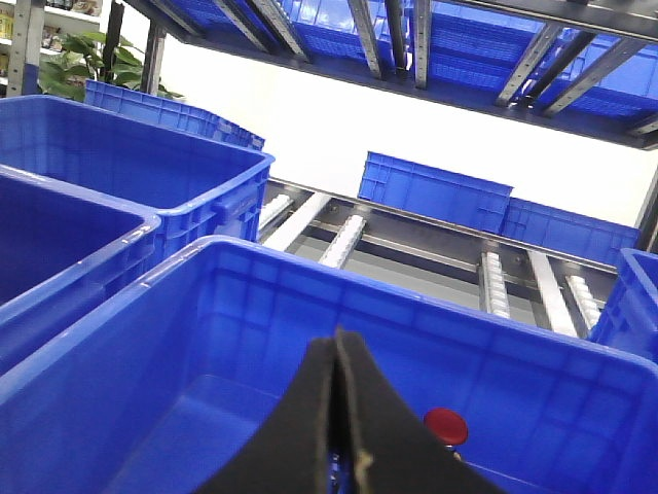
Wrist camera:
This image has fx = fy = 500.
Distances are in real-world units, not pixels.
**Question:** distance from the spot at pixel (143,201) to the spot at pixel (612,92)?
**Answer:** About 0.930 meters apart.

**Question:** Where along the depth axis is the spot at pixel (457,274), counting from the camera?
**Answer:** I'd estimate 1.128 meters.

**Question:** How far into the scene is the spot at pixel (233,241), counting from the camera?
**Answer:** It's roughly 0.462 meters from the lens.

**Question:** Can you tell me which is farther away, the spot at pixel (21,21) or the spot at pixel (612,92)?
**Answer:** The spot at pixel (21,21) lies farther out.

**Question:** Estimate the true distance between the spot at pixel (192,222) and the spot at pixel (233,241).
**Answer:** Approximately 0.098 meters.

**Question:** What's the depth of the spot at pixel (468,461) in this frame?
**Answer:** I'd estimate 0.475 meters.

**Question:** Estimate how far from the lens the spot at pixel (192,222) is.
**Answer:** The spot at pixel (192,222) sits about 0.538 meters away.

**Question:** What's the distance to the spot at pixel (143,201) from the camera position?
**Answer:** Looks like 0.822 meters.

